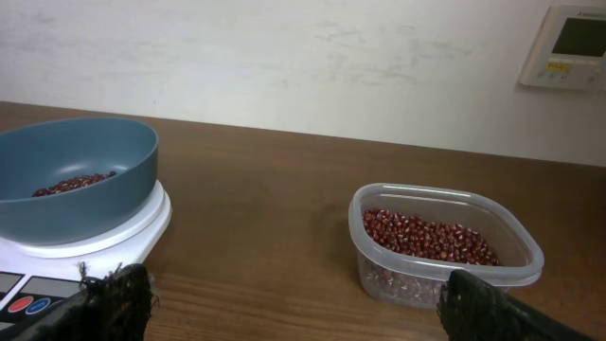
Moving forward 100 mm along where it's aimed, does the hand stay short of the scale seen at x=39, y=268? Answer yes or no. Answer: Yes
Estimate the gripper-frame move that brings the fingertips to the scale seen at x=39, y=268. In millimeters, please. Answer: You'd move 229 mm left, 118 mm down and 133 mm forward.
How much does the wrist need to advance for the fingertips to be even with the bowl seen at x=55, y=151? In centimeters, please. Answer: Approx. 24.8 cm.
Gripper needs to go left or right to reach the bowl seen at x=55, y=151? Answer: The bowl seen at x=55, y=151? left.
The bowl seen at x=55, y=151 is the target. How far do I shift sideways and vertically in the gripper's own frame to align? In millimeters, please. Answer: In the gripper's own frame, pointing the fingers straight at the bowl seen at x=55, y=151 calls for a shift of 279 mm left and 52 mm down.
